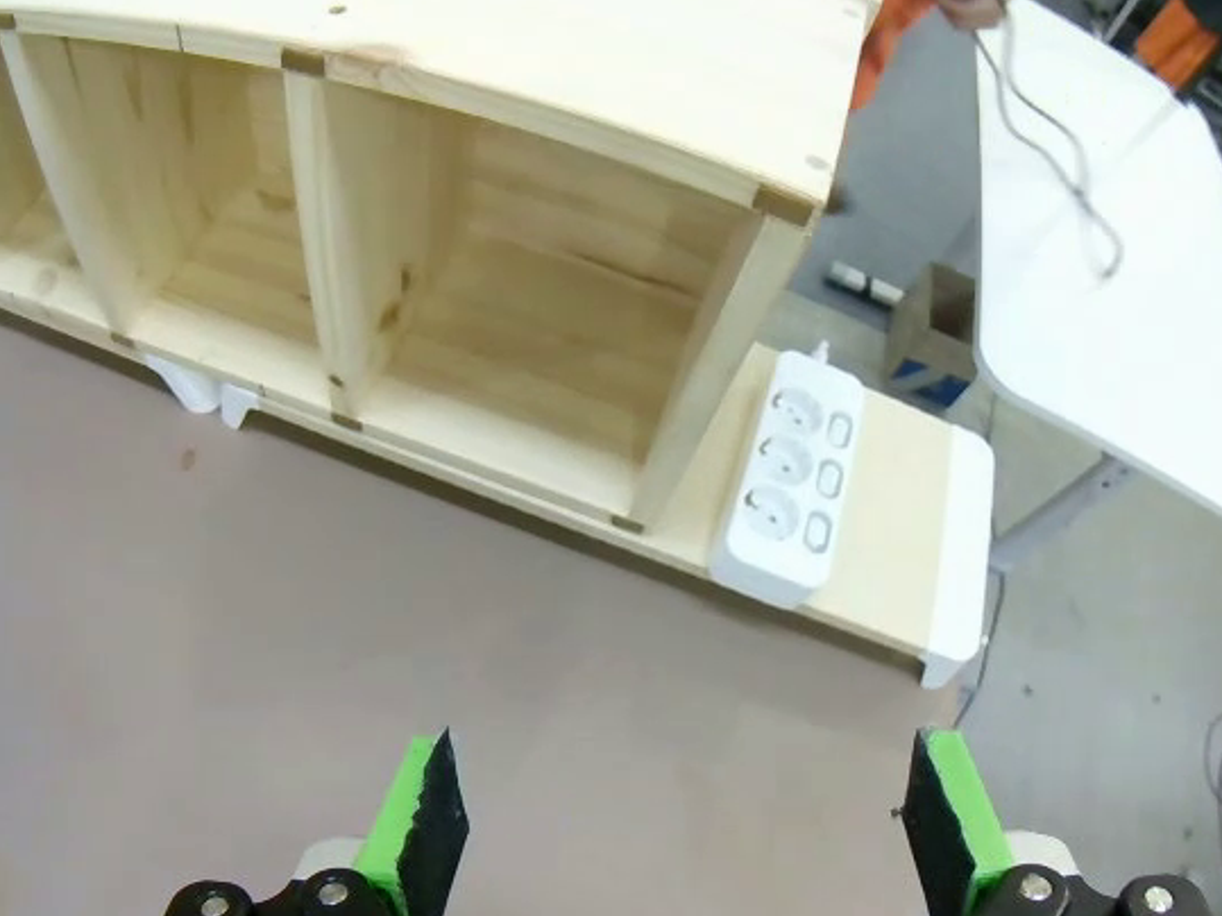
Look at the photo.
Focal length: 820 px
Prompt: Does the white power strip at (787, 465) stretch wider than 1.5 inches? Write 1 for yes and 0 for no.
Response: 1

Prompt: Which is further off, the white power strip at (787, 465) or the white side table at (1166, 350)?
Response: white side table

